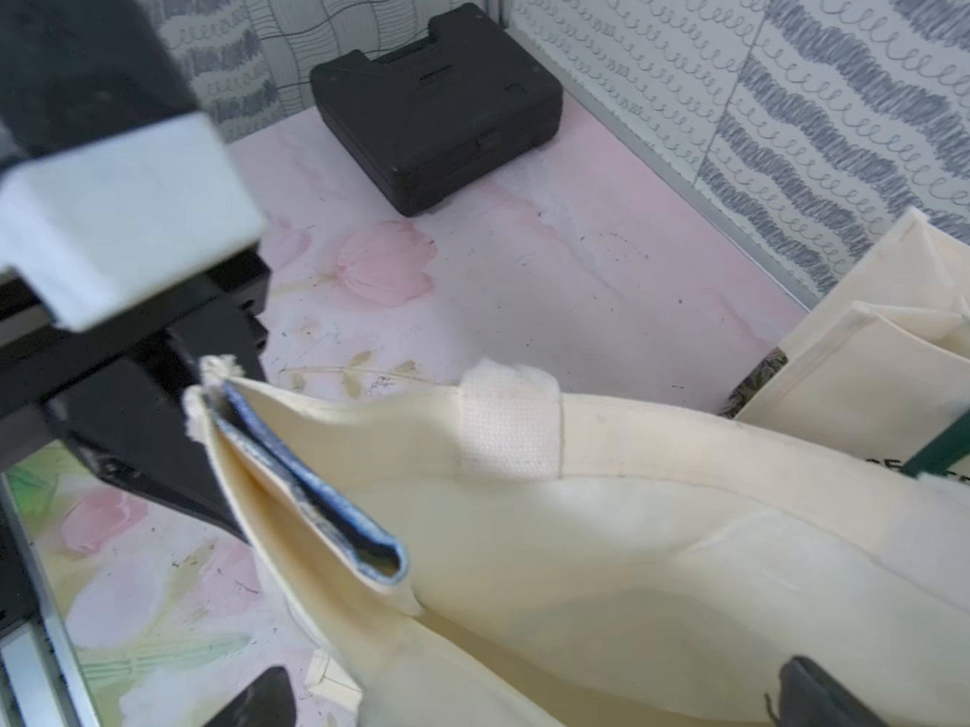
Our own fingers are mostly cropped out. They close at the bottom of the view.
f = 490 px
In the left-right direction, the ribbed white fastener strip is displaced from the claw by 0.8 centimetres left.
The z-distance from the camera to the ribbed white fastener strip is 17.5 centimetres.
